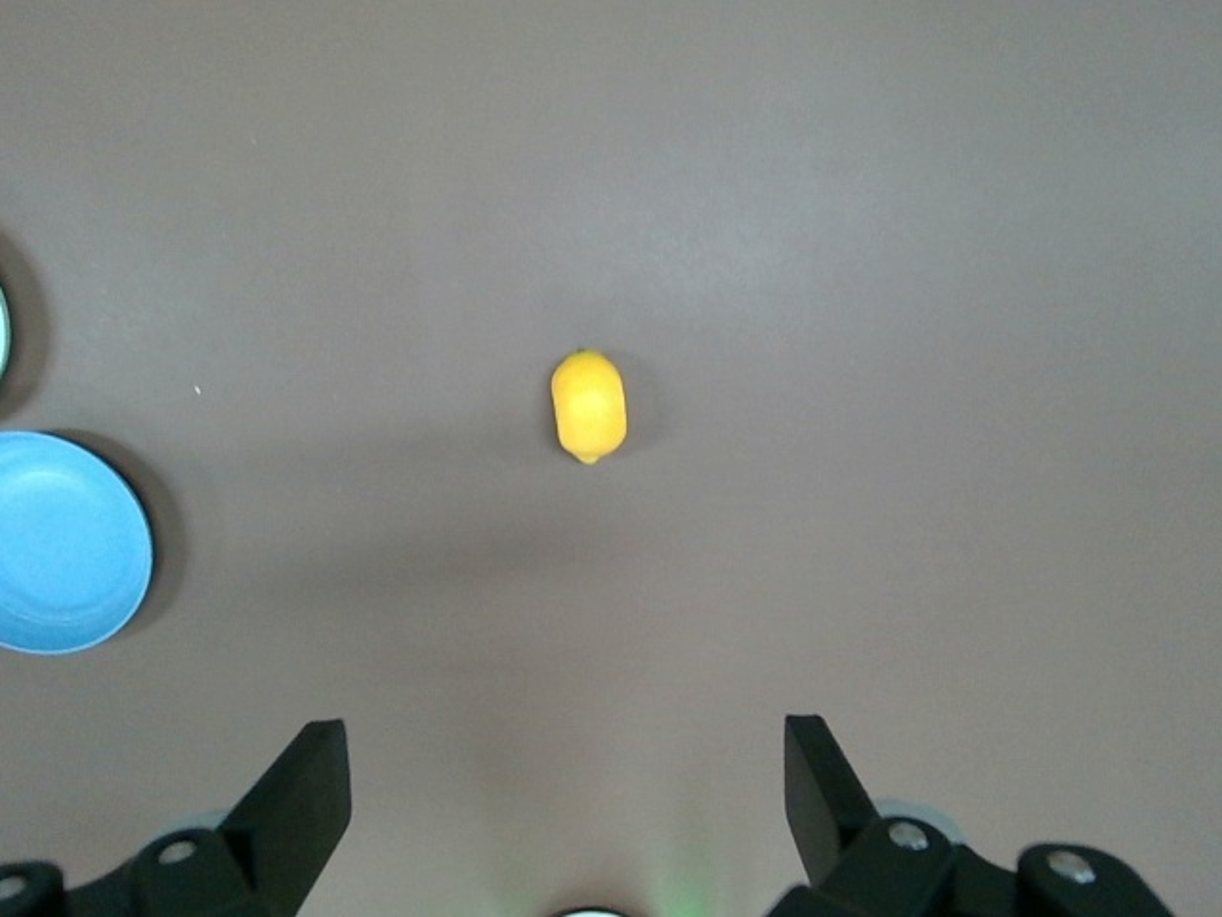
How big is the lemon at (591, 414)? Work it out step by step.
Physical size ≈ 8.9 cm
Opposite edges: (581, 350), (598, 459)
Size in the image = sqrt((598 - 581)^2 + (459 - 350)^2) = 110 px
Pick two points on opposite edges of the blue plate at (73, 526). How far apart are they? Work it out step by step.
Physical size ≈ 18.3 cm
Opposite edges: (76, 446), (76, 650)
Size in the image = 650 - 446 = 204 px
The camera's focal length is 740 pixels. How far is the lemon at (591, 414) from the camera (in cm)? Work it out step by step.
Distance = focal length * physical size / size in the image = 740 * 8.9 / 110 = 59.9 cm
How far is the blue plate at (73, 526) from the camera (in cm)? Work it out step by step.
Distance = focal length * physical size / size in the image = 740 * 18.3 / 204 = 66.4 cm
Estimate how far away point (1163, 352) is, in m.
0.624
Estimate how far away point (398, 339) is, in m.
0.622
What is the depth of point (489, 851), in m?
0.717
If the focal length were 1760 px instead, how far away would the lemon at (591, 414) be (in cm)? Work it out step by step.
Distance = focal length * physical size / size in the image = 1760 * 8.9 / 110 = 142.4 cm
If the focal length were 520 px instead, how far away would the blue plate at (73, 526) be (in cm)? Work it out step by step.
Distance = focal length * physical size / size in the image = 520 * 18.3 / 204 = 46.6 cm
